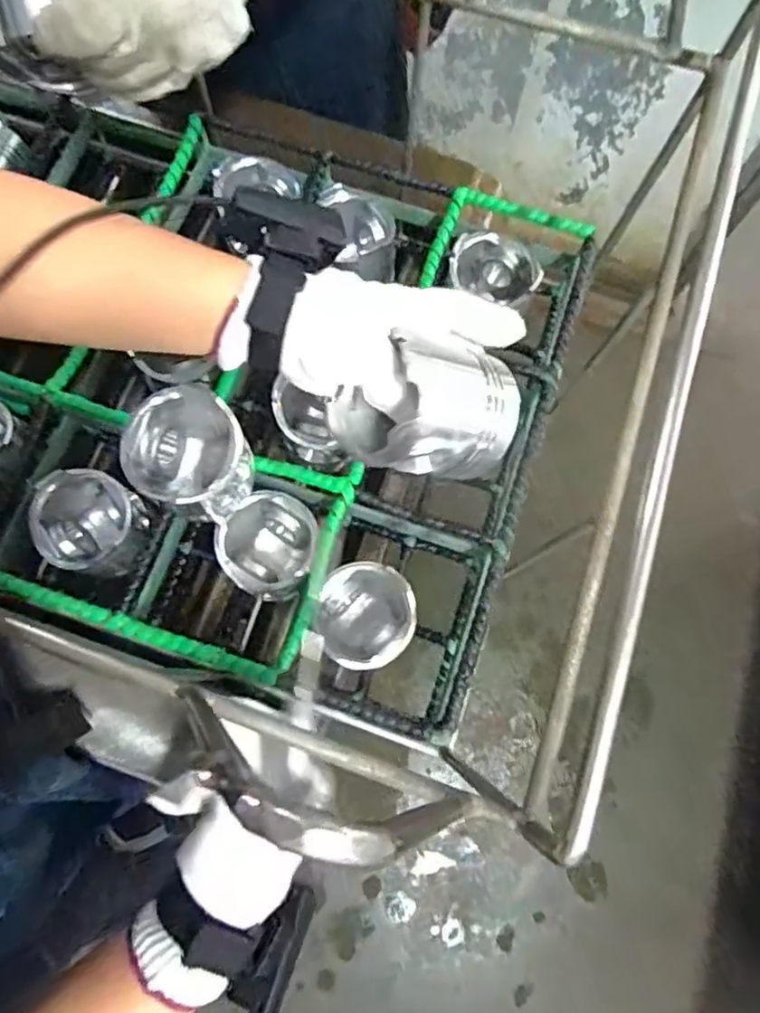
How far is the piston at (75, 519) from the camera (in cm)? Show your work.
Endpoints: (27, 519), (134, 519)
Physical size ~ 9.2 cm
Size in the image = 134 - 27 = 107 px
Focal length ~ 620 px
Distance = focal length * physical size / size in the image = 620 * 9.2 / 107 = 53.3 cm
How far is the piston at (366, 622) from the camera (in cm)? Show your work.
Endpoints: (365, 560), (365, 671)
Physical size ~ 9.1 cm
Size in the image = 671 - 560 = 111 px
Distance = focal length * physical size / size in the image = 620 * 9.1 / 111 = 50.8 cm
